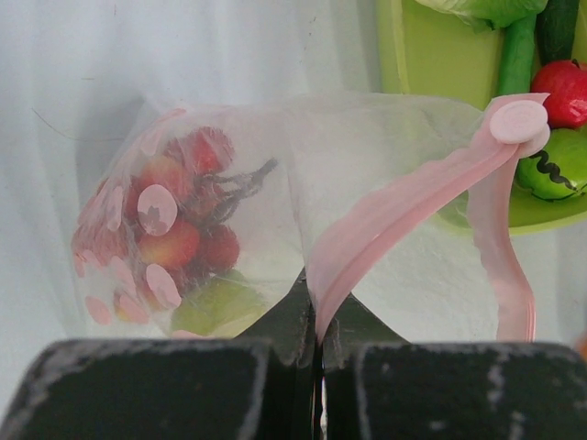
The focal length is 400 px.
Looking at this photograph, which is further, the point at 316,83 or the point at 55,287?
the point at 316,83

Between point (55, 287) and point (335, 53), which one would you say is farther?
point (335, 53)

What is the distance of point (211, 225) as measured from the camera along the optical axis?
36.4cm

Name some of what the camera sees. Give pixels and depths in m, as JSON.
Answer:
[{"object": "green watermelon", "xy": [558, 165], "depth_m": 0.386}, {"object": "yellow-green pear", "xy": [219, 307], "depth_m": 0.366}]

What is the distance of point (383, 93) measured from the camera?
0.40 metres

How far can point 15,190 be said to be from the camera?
0.34 meters

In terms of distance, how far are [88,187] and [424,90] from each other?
342 mm

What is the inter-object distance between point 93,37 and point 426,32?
32.3 centimetres

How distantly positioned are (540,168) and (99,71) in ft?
1.43

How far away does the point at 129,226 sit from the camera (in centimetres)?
34.5

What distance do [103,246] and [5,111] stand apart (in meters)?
0.13

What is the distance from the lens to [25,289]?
1.133 feet

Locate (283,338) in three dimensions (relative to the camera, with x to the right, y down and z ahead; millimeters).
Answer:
(-2, 24, 80)

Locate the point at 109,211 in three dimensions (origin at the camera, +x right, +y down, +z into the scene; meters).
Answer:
(-0.153, -0.007, 0.342)

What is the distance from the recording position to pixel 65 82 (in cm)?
34.4

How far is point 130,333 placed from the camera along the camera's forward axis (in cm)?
35.4

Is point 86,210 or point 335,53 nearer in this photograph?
point 86,210

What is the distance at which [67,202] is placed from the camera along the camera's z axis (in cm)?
34.9
